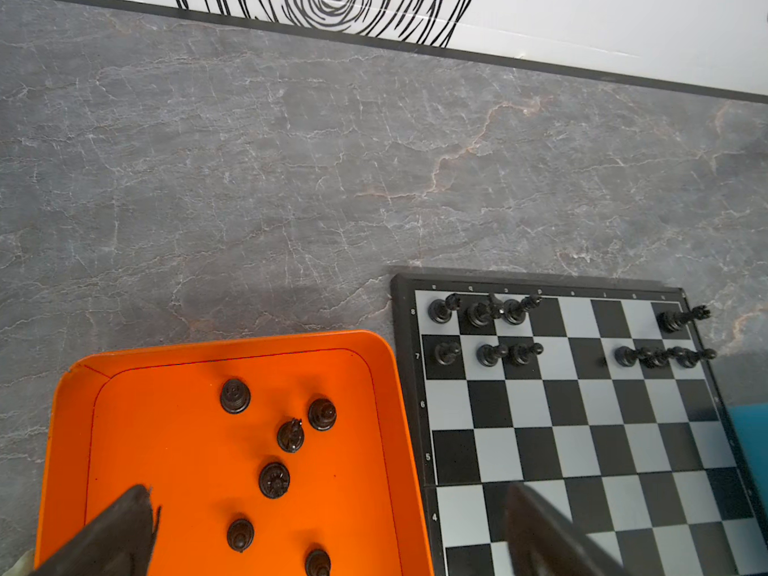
Operator: Suppose the orange tray @ (140, 426) gets flicked horizontally so it crosses the whole picture before leaving. Does it go left or right?
Robot: right
Operator: Would the board @ (616, 438) be left of centre in a horizontally flipped copy of this image?
Robot: yes
